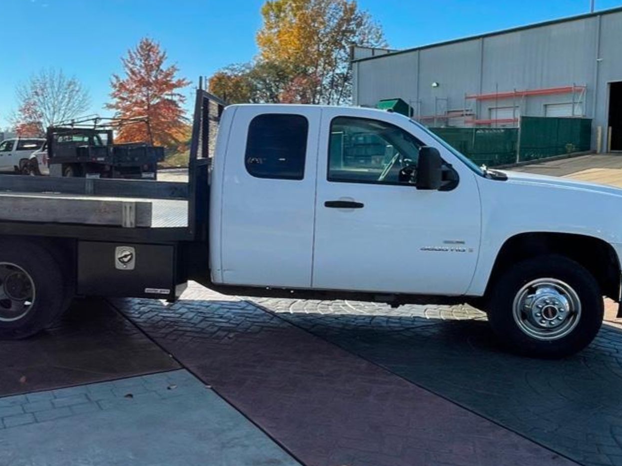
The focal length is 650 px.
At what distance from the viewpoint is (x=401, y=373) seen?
516 cm

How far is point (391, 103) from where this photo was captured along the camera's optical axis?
120ft

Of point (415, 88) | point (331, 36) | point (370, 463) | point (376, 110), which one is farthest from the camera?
point (331, 36)

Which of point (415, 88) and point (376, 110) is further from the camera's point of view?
point (415, 88)

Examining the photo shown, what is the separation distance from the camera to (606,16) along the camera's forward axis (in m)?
30.7

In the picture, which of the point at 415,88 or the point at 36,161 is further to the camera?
the point at 415,88

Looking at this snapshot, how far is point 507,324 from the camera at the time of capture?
550cm

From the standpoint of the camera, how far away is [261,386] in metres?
4.72

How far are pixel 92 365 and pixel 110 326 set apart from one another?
1124 mm

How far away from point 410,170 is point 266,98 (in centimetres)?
4641

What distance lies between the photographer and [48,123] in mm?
49944

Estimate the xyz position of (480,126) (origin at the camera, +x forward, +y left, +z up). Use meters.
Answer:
(36.94, -9.32, 5.92)

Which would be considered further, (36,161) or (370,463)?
(36,161)

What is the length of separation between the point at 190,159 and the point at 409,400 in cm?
253

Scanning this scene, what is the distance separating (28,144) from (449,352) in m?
24.9

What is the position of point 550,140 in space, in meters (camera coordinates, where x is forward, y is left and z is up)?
(31.56, -11.17, 4.35)

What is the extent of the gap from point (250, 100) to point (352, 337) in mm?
44717

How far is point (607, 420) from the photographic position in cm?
445

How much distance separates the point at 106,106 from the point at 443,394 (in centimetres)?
4637

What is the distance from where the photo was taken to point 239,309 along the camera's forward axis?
688 centimetres

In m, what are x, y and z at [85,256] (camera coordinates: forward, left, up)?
(5.32, 1.89, -0.20)

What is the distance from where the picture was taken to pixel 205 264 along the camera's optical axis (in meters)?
5.53

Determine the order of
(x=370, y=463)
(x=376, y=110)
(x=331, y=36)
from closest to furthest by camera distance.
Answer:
(x=370, y=463) → (x=376, y=110) → (x=331, y=36)
